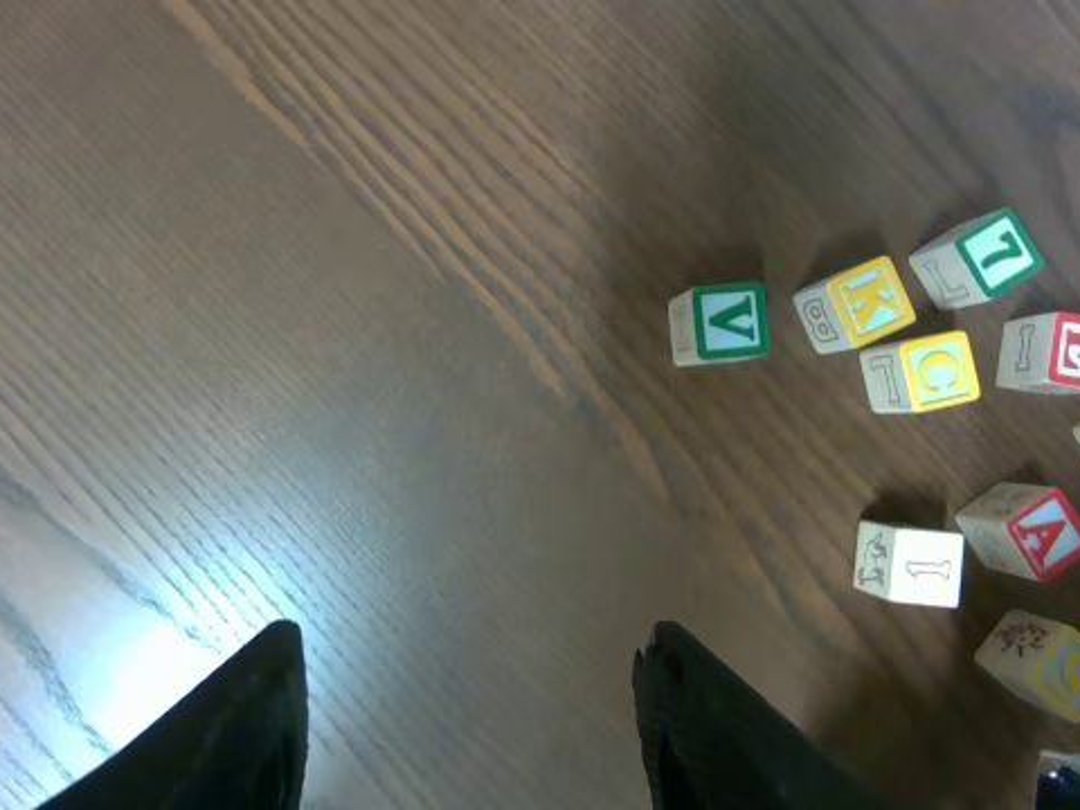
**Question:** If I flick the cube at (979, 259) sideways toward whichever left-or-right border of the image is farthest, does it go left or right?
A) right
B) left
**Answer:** B

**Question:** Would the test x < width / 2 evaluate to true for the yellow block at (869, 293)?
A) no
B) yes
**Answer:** A

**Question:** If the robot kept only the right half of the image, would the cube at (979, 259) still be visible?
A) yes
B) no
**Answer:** A

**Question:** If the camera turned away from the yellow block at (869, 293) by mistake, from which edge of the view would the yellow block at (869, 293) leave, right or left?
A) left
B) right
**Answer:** B

